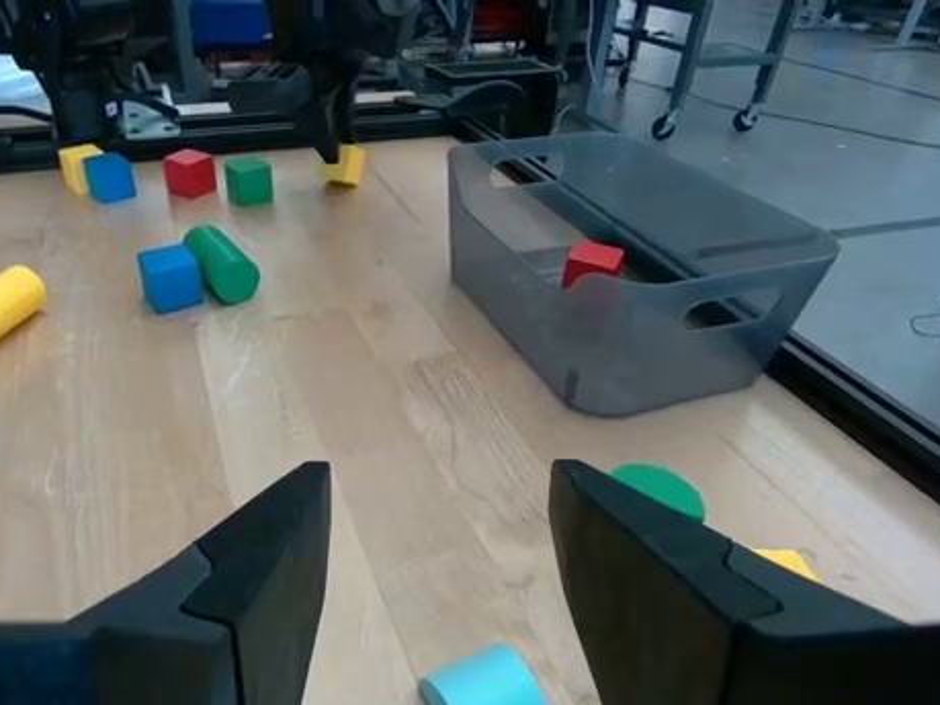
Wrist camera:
Q1. After a left-right mirror of this image, would the green block near [248, 177] sit in the left or right half?
A1. Right

Q2. Which half of a non-mirrored copy of this photo contains the green cylinder near [232, 275], right or left?
A2. Left

